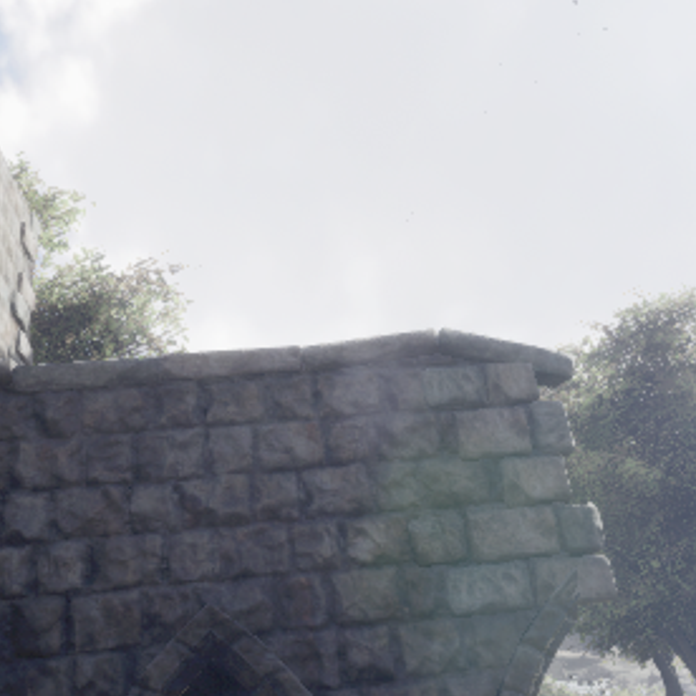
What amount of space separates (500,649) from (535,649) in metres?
0.27

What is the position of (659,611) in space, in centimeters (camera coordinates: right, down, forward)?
(557, 470, 1504)

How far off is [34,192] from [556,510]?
38.7 ft

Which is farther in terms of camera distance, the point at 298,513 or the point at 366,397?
the point at 366,397

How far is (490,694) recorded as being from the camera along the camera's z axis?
20.4ft

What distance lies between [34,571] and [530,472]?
160 inches

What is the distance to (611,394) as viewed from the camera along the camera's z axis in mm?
15676

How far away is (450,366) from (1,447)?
3.87 m

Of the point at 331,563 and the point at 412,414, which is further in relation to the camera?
the point at 412,414

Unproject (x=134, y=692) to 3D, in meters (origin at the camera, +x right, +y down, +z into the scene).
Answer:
(-1.54, 2.47, 5.92)

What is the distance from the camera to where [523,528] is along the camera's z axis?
6.71 meters

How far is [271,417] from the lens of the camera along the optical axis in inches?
272

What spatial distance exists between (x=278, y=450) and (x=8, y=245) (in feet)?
21.3

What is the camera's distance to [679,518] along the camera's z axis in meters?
13.7

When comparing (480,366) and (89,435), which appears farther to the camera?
(480,366)

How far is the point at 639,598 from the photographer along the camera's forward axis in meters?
14.7

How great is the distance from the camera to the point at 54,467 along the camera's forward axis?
657 cm

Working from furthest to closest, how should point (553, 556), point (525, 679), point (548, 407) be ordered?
point (548, 407)
point (553, 556)
point (525, 679)

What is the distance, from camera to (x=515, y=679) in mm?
6237

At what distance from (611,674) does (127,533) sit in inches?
3364

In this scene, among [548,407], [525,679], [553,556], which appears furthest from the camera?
[548,407]

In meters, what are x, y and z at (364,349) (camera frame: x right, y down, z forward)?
(0.14, 0.00, 7.22)

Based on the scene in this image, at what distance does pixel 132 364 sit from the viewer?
695 cm
